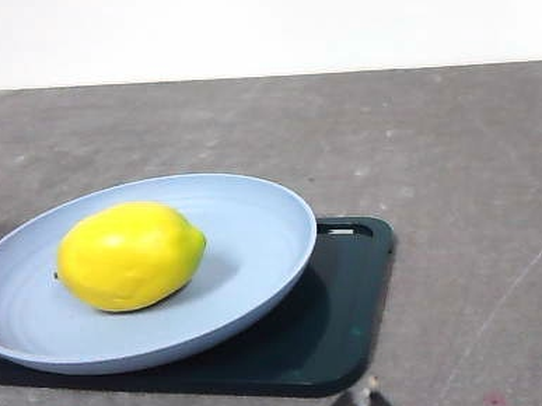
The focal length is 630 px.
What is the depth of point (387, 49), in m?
0.719
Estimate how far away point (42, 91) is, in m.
0.770
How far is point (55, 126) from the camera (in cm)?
65.9
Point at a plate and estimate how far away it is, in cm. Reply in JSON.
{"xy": [256, 224], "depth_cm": 40.9}
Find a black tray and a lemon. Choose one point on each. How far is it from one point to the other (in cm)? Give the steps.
Black tray: pixel (307, 349), depth ≈ 32.1 cm
Lemon: pixel (129, 255), depth ≈ 32.8 cm
Offset across the image ≈ 10.4 cm
Depth offset = 32.8 − 32.1 = 0.7 cm
Straight-line distance = √(offset across the image² + depth offset²) = √(10.4² + 0.7²) = 10.4 cm
